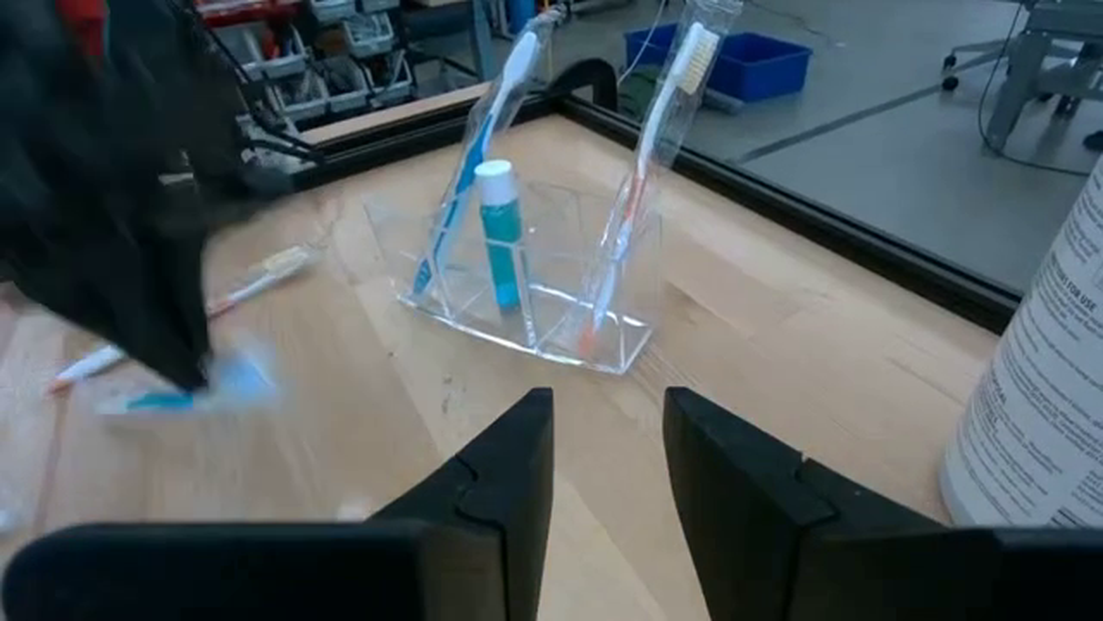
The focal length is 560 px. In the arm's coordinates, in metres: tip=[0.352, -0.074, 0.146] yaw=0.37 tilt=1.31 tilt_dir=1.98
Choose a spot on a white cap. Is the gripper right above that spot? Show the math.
White cap: pixel (492, 171)
Where the gripper would land: below the picture
Offset right in the picture ≈ -0.053 m
Offset up in the picture ≈ 0.233 m
Picture right, in the arm's axes = (cos(yaw), sin(yaw)) = (cos(0.37), sin(0.37)) = (0.932, 0.362)
Picture up, in the arm's axes = (-sin(yaw), cos(yaw)) = (-0.362, 0.932)
Move = offset right × picture right + offset up × picture up = -0.053 × (0.932, 0.362) + 0.233 × (-0.362, 0.932) = (-0.134, 0.198) m
Target = tip + move = (0.352, -0.074) + (-0.134, 0.198) = (0.218, 0.124) m
Length of the move = √((-0.134)² + 0.198²) = 0.239 m
Lined up (within 0.02 m)? 0.239 ≥ 0.02, so no
